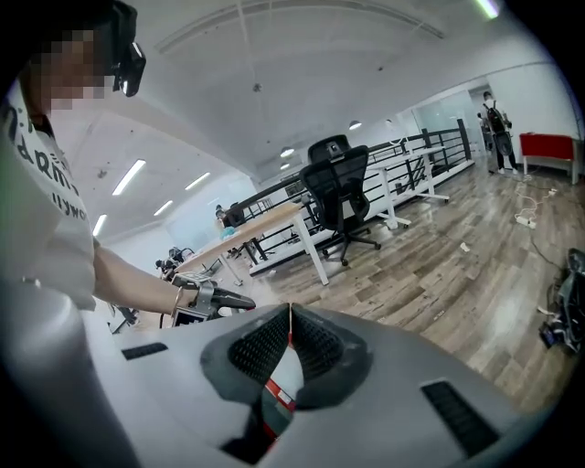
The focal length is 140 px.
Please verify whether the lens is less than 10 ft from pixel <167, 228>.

no

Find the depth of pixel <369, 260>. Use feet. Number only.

4.0

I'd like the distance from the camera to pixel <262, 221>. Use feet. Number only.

3.3

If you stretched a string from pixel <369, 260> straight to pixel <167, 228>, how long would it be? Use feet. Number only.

24.1

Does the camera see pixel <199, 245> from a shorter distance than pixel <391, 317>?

no

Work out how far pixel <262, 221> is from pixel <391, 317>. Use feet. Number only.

3.6

